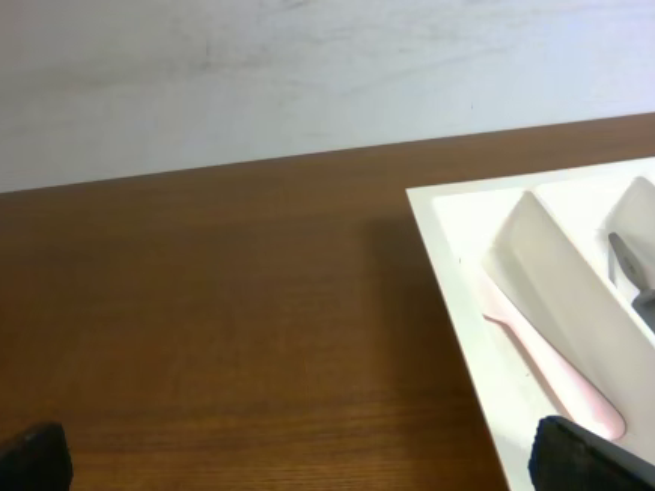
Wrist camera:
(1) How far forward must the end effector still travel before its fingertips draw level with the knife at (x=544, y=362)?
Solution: 17.4 cm
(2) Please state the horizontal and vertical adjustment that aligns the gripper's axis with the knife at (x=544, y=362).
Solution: right: 14.8 cm and down: 10.9 cm
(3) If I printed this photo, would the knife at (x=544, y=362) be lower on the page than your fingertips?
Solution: no
